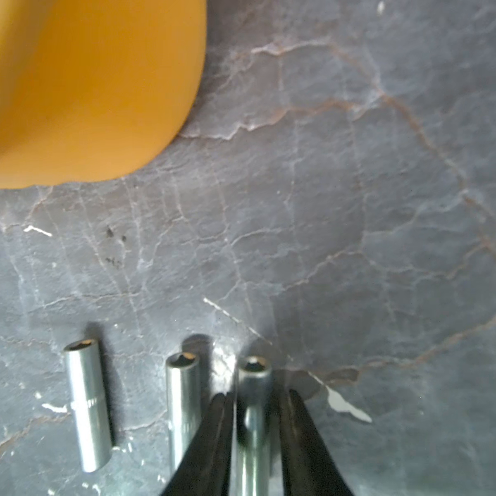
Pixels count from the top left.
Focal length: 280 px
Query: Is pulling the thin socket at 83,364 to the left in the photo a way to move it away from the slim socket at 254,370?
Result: yes
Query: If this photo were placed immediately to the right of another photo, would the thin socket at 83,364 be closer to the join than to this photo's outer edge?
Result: yes
